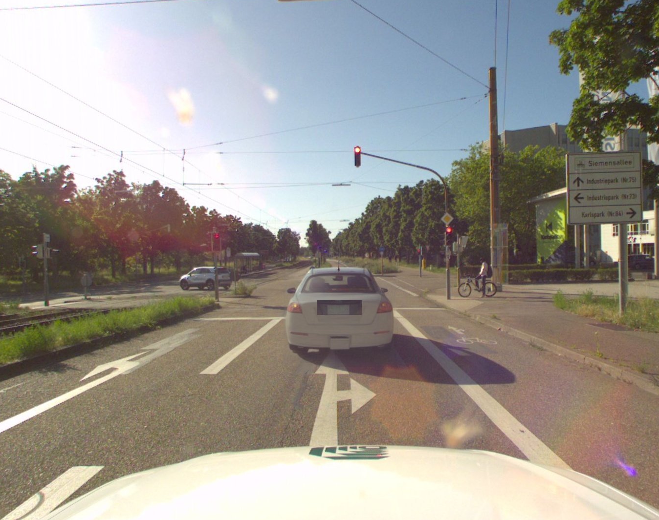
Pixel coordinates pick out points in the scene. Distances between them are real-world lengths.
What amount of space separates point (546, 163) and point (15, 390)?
182ft

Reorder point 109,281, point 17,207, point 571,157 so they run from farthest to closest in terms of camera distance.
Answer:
point 109,281, point 17,207, point 571,157

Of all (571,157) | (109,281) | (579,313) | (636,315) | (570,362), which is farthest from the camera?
(109,281)

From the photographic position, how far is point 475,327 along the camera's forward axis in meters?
11.5

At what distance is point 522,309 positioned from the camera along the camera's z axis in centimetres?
1481

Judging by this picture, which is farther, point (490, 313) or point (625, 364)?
point (490, 313)

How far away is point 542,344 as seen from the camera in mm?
8724

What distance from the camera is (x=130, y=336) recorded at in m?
10.9

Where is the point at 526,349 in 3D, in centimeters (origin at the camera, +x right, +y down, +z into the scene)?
(358, 160, 844)

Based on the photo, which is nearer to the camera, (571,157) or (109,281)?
(571,157)

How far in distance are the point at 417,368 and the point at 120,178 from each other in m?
58.8

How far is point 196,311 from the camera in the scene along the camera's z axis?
15732 millimetres

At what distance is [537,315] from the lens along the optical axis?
12.7 m

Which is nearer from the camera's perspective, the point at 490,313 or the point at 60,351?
the point at 60,351

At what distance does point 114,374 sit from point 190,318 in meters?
7.65

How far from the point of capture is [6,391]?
20.0 ft

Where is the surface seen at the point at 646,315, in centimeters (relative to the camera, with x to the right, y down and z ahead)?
(728, 127, 1066)

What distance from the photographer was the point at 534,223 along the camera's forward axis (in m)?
56.3

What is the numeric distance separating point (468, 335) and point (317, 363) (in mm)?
4332

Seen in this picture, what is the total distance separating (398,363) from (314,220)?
51.8 metres

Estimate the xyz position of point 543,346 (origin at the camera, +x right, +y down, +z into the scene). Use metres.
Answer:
(3.99, 1.60, 8.68)

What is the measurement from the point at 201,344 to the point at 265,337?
4.71 ft

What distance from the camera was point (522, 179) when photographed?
5689cm
